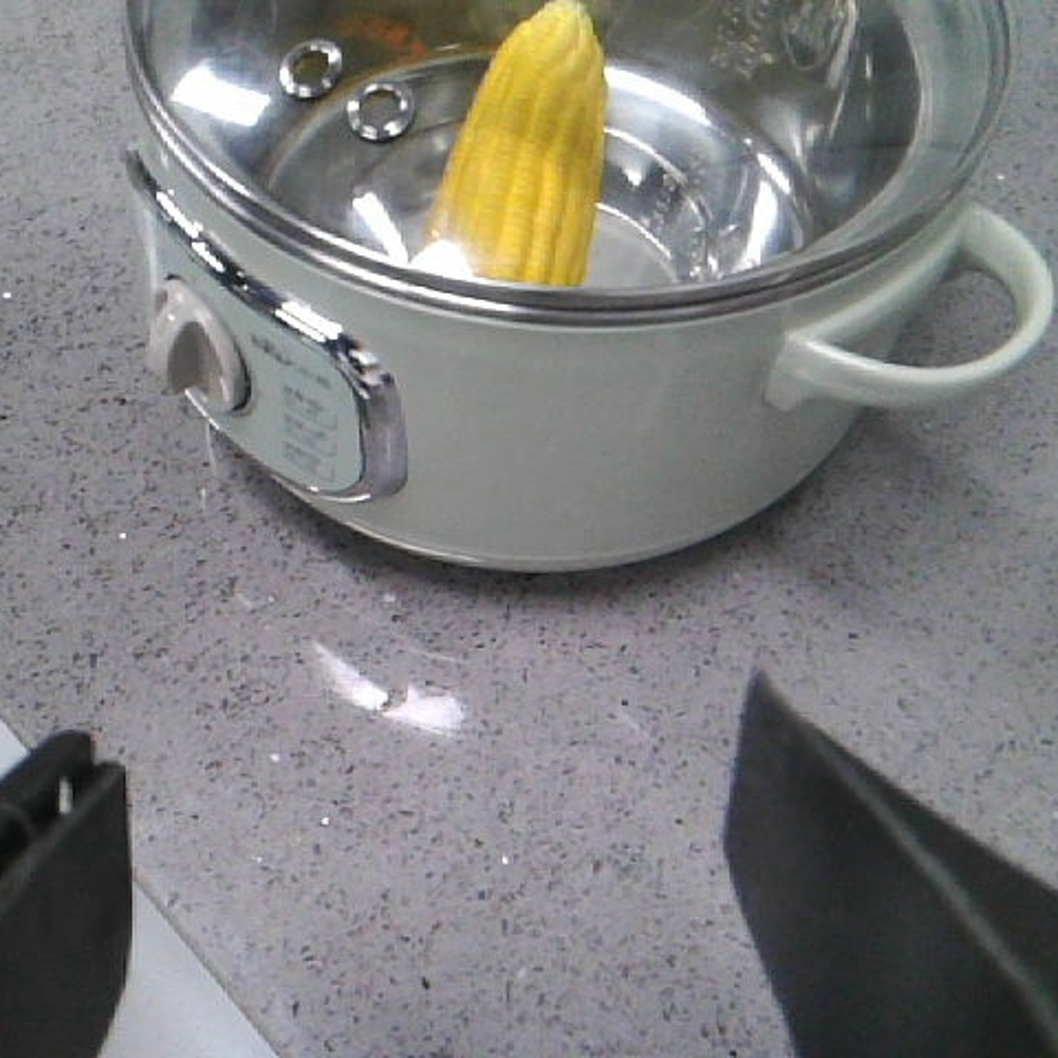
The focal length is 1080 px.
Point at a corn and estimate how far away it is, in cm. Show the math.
Location: (519, 192)
Opposite edges: (461, 128), (602, 150)
Size in pixels = √((602 - 461)² + (150 - 128)²) = 143 px
True size ≈ 4.5 cm
Distance from the camera = focal length · true size / size in pixels = 1080 · 4.5 / 143 = 34.0 cm
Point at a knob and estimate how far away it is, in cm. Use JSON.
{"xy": [195, 353], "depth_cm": 29.6}
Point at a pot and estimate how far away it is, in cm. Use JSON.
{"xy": [474, 419], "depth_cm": 26.6}
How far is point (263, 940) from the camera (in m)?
0.295
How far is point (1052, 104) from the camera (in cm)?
48.7
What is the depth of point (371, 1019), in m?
0.285
